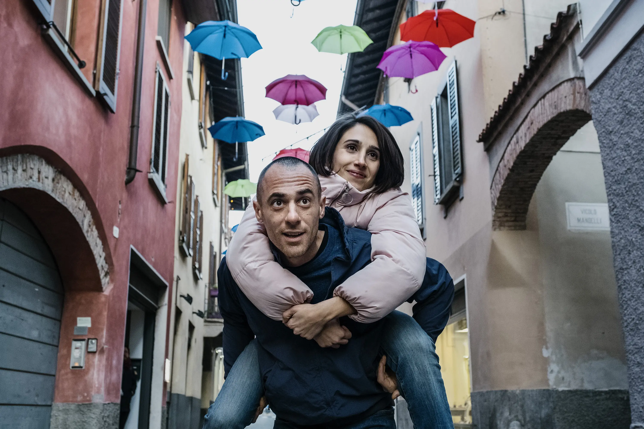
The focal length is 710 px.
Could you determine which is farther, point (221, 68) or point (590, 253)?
point (221, 68)

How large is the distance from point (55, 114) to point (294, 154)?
7.10 m

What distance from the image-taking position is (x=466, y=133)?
35.1 ft

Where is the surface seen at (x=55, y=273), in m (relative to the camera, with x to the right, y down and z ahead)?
(-2.62, 0.58, 6.94)

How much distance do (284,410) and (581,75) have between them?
532 cm

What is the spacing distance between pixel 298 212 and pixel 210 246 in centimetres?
1829

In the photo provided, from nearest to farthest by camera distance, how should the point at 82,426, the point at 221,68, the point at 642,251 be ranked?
the point at 642,251 → the point at 82,426 → the point at 221,68

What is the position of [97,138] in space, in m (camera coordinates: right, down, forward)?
(-2.27, -0.77, 7.13)

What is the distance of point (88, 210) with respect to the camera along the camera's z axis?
22.7 feet

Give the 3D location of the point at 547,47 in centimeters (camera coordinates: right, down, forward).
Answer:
(232, -171, 725)

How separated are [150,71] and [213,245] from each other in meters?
12.0

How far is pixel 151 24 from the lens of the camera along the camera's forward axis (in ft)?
32.4

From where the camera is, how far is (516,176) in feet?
27.8

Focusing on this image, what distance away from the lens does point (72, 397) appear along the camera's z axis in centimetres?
696

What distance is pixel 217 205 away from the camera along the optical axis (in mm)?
21766

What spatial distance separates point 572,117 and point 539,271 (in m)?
2.21

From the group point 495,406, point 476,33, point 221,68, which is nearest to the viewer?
point 495,406

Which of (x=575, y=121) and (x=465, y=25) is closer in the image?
(x=575, y=121)

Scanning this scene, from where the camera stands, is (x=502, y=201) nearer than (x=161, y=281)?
Yes

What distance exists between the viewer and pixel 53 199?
5.99m

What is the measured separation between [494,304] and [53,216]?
5402 mm

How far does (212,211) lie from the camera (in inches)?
806

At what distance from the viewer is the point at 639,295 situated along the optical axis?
5.05 metres
